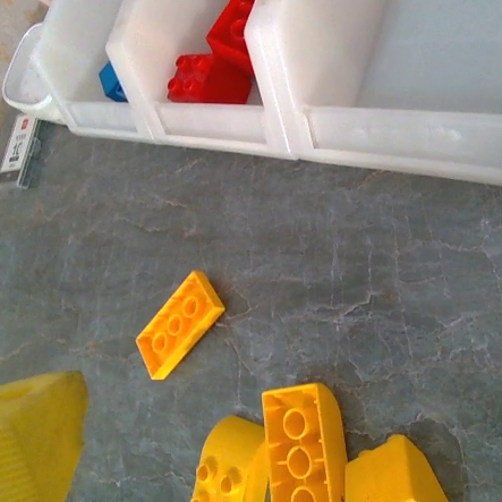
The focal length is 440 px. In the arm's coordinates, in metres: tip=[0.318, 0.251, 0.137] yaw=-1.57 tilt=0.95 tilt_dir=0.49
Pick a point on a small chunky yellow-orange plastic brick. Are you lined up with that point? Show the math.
Small chunky yellow-orange plastic brick: at (393, 473)
Where the gripper would land, going straight down: (464, 389)
Gap right in the image ≈ -0.025 m
Gap up in the image ≈ -0.030 m
Image right, in the arm's axes = (cos(yaw), sin(yaw)) = (cos(-1.57), sin(-1.57)) = (0.001, -1.000)
Image up, in the arm's axes = (-sin(yaw), cos(yaw)) = (1.000, 0.001)
Move = gap right * image right + gap up * image up = -0.025 * (0.001, -1.000) + (-0.030) * (1.000, 0.001) = (-0.030, 0.025) m
Goal = tip + move = (0.318, 0.251) + (-0.030, 0.025) = (0.288, 0.276) m
Distance to move = sqrt((-0.030)^2 + 0.025^2) = 0.039 m
Lined up (within 0.02 m)? 0.039 >= 0.02, so no
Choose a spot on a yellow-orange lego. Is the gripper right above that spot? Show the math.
Yellow-orange lego: at (195, 306)
Where the gripper would land, going straight down: (464, 389)
Gap right in the image ≈ -0.157 m
Gap up in the image ≈ 0.049 m
Image right, in the arm's axes = (cos(yaw), sin(yaw)) = (cos(-1.57), sin(-1.57)) = (0.001, -1.000)
Image up, in the arm's axes = (-sin(yaw), cos(yaw)) = (1.000, 0.001)
Move = gap right * image right + gap up * image up = -0.157 * (0.001, -1.000) + 0.049 * (1.000, 0.001) = (0.049, 0.157) m
Goal = tip + move = (0.318, 0.251) + (0.049, 0.157) = (0.367, 0.408) m
Distance to move = sqrt(0.049^2 + 0.157^2) = 0.164 m
Lined up (within 0.02 m)? 0.164 >= 0.02, so no
